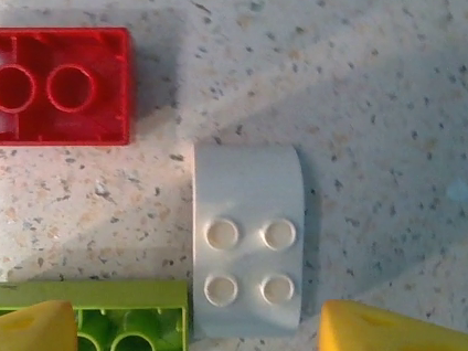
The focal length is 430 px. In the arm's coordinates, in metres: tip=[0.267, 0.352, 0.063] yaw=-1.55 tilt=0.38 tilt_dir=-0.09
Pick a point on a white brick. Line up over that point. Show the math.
White brick: at (247, 241)
Where the gripper would land: (191, 274)
Offset right in the image ~ 0.016 m
Offset up in the image ~ 0.011 m
Image right, in the arm's axes = (cos(yaw), sin(yaw)) = (cos(-1.55), sin(-1.55)) = (0.021, -1.000)
Image up, in the arm's axes = (-sin(yaw), cos(yaw)) = (1.000, 0.021)
Move = offset right * image right + offset up * image up = 0.016 * (0.021, -1.000) + 0.011 * (1.000, 0.021) = (0.011, -0.016) m
Target = tip + move = (0.267, 0.352) + (0.011, -0.016) = (0.278, 0.336) m
Distance to move = sqrt(0.011**2 + (-0.016)**2) = 0.019 m
Lined up before the move (within 0.02 m)? 0.019 < 0.02, so yes
